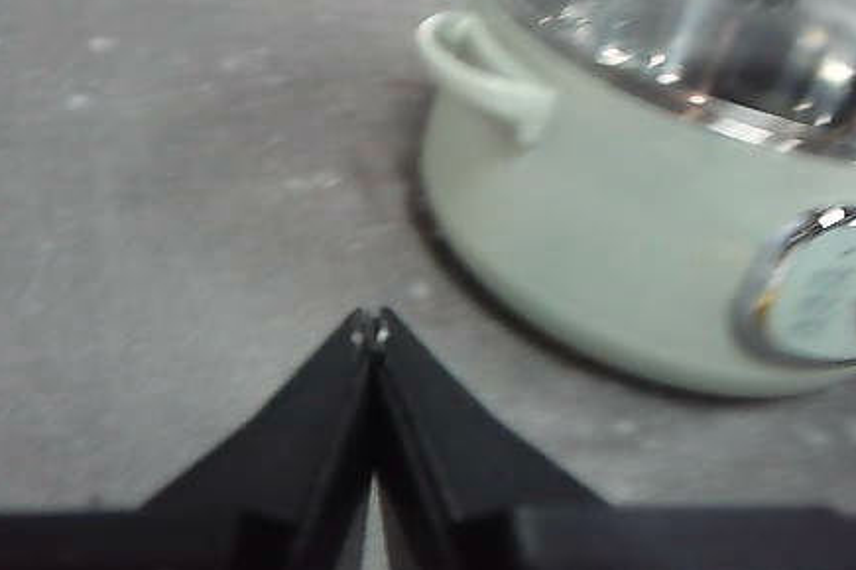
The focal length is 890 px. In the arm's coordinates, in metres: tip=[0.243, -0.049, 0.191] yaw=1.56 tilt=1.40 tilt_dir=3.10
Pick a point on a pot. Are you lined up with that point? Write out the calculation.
Pot: pixel (703, 148)
Spot straight below the gripper: below the image
Offset right in the image ≈ 0.126 m
Offset up in the image ≈ 0.173 m
Image right, in the arm's axes = (cos(yaw), sin(yaw)) = (cos(1.56), sin(1.56)) = (0.011, 1.000)
Image up, in the arm's axes = (-sin(yaw), cos(yaw)) = (-1.000, 0.011)
Move = offset right × image right + offset up × image up = 0.126 × (0.011, 1.000) + 0.173 × (-1.000, 0.011) = (-0.172, 0.128) m
Target = tip + move = (0.243, -0.049) + (-0.172, 0.128) = (0.071, 0.079) m
Length of the move = √((-0.172)² + 0.128²) = 0.214 m
Lined up (within 0.02 m)? 0.214 ≥ 0.02, so no
